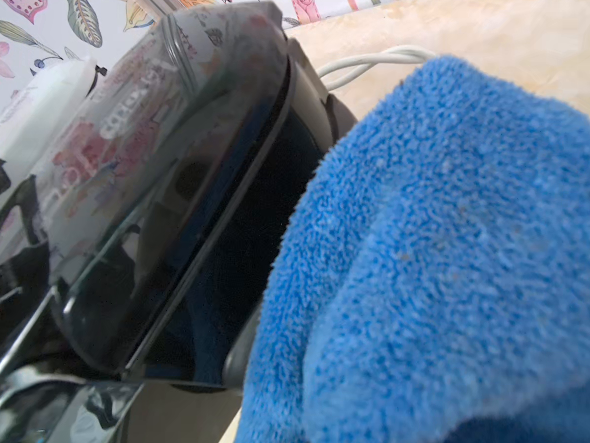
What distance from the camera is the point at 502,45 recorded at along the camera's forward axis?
30.4 centimetres

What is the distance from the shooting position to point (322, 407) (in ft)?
0.20

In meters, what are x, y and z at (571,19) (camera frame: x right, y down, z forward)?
(0.253, -0.172, 0.269)

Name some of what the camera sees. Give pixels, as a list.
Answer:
- blue terry cloth [487,275]

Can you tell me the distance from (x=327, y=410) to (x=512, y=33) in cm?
38.1

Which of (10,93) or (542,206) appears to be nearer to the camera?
(542,206)

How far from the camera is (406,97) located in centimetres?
6.6

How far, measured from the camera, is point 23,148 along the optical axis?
0.643 ft

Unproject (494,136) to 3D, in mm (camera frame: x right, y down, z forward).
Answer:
(38, -15, 58)

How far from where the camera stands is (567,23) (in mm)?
270

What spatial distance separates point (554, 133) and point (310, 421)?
68 mm

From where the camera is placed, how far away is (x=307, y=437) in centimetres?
6.5

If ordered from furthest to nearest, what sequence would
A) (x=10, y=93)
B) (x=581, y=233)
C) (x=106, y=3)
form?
1. (x=106, y=3)
2. (x=10, y=93)
3. (x=581, y=233)

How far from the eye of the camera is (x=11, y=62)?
56.5 centimetres

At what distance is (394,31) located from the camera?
0.41 meters

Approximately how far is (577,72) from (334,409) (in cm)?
33.5

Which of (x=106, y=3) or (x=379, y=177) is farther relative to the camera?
(x=106, y=3)

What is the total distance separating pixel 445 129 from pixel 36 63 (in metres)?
0.70
